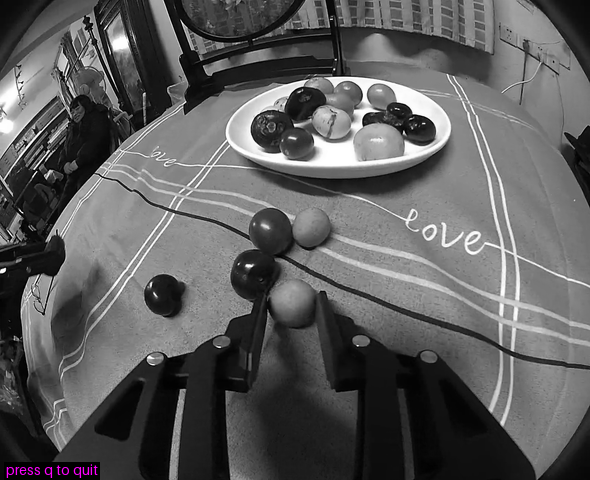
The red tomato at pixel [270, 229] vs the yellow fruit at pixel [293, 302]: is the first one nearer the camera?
no

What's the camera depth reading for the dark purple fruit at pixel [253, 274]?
5.2 in

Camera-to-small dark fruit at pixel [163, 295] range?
5.4 in

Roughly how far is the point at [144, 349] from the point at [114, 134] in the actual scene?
79.4 in

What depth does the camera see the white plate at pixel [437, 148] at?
5.7 in

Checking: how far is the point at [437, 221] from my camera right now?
5.8 in

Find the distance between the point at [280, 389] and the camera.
4.2 in

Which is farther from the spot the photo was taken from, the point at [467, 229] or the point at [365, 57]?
the point at [365, 57]

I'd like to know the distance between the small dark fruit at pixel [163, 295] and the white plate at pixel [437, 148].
9.3 in

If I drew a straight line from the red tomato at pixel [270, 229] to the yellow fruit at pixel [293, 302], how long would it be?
2.1 in

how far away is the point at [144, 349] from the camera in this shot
5.2 in

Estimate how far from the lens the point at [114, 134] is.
50.5 in

